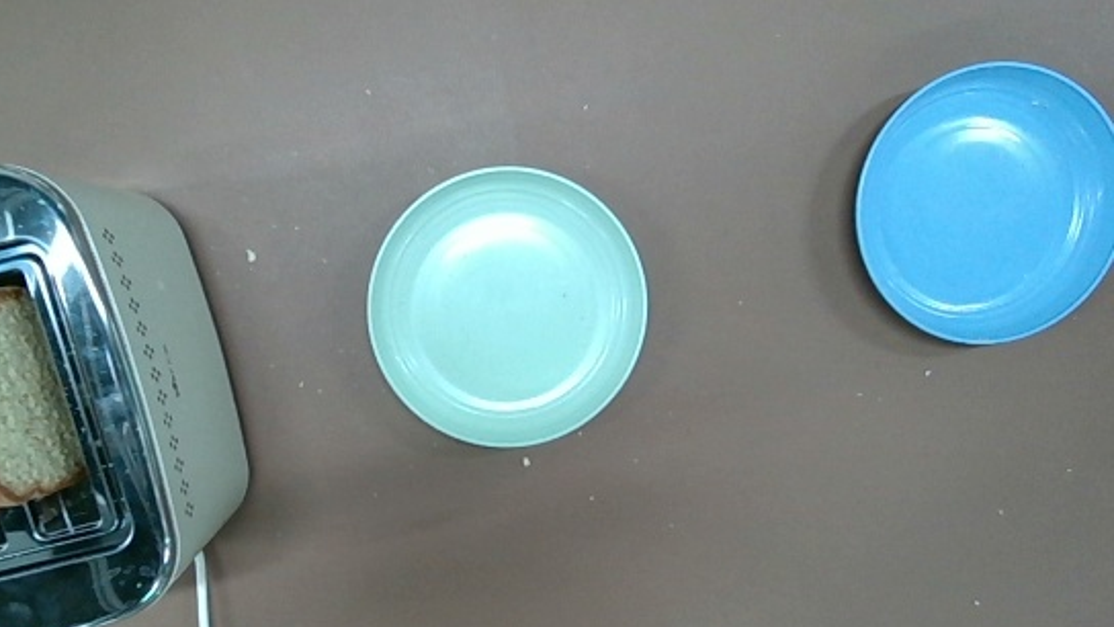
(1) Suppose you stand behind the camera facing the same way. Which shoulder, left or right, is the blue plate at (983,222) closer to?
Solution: right
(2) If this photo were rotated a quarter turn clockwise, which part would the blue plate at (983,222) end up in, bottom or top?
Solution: bottom
